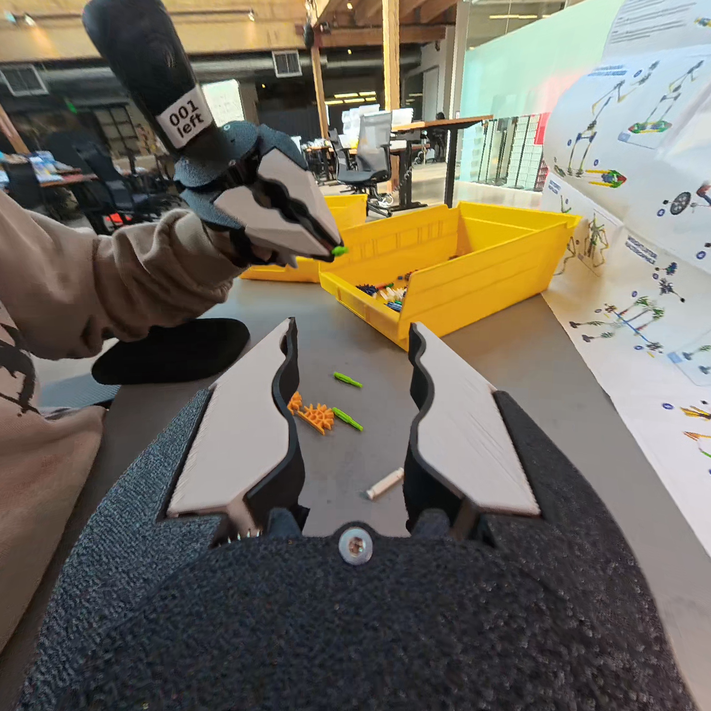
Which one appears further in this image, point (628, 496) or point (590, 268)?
point (590, 268)

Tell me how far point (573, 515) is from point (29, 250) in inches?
17.76

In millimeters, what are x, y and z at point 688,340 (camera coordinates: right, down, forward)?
(313, -14, 281)

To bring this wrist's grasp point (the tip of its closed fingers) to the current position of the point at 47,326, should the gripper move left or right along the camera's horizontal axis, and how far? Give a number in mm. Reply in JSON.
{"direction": "left", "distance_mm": 331}

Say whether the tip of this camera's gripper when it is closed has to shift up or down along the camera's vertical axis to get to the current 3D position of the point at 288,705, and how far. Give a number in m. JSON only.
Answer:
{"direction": "down", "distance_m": 0.058}

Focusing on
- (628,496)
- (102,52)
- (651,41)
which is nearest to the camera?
(102,52)

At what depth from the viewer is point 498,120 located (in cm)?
437.6

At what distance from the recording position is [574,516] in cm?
6.1

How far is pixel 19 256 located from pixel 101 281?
65mm

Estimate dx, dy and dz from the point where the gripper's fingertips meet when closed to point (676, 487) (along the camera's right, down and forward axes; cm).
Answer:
(21.5, 10.3, 4.7)

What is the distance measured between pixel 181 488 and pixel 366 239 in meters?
0.470

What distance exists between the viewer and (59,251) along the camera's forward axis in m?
0.322

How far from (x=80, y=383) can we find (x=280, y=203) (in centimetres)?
36.7

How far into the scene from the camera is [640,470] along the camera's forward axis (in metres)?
0.212

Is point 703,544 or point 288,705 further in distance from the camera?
point 703,544

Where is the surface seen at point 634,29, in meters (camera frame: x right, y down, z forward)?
(0.304, -0.355, 0.325)

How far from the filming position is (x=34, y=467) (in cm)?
21.1

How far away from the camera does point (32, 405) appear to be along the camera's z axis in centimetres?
23.1

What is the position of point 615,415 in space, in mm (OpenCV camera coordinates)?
(219, 51, 251)

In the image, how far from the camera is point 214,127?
9.54 inches

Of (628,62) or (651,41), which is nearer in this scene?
(651,41)

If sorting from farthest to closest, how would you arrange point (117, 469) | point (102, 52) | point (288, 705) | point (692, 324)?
point (692, 324) → point (117, 469) → point (102, 52) → point (288, 705)

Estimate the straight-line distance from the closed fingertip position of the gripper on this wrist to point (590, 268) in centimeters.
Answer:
41.7

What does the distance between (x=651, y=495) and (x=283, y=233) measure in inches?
11.82

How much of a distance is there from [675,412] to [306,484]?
303 mm

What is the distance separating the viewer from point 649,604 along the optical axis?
4.8 cm

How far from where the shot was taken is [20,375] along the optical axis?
0.765 feet
